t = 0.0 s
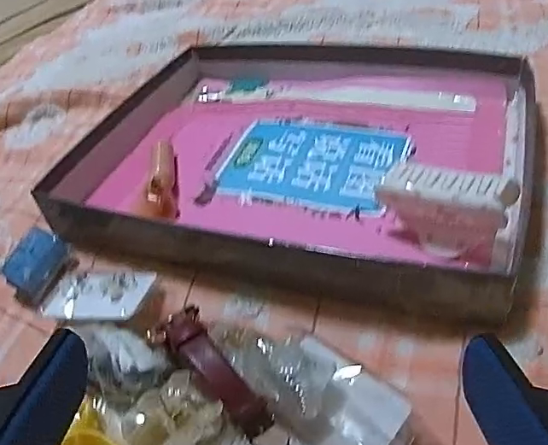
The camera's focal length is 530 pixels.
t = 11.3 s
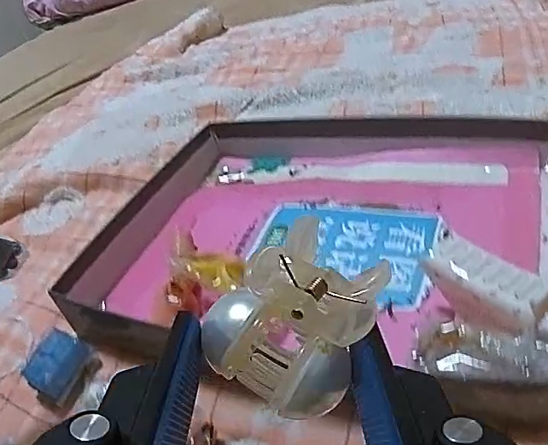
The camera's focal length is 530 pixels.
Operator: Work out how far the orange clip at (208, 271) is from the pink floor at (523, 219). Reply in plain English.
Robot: The segment joining the orange clip at (208, 271) and the pink floor at (523, 219) has a length of 0.209 m.
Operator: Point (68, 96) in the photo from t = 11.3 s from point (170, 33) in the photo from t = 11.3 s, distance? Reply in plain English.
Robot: Taking depth into account, point (68, 96) in the photo from t = 11.3 s and point (170, 33) in the photo from t = 11.3 s are 0.210 m apart.
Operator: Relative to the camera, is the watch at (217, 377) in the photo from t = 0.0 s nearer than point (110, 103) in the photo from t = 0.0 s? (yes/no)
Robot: yes
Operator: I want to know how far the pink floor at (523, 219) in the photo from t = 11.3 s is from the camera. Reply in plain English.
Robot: The pink floor at (523, 219) in the photo from t = 11.3 s sits 0.322 m from the camera.
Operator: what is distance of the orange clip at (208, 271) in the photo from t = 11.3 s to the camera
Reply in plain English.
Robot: The orange clip at (208, 271) in the photo from t = 11.3 s is at a depth of 0.317 m.
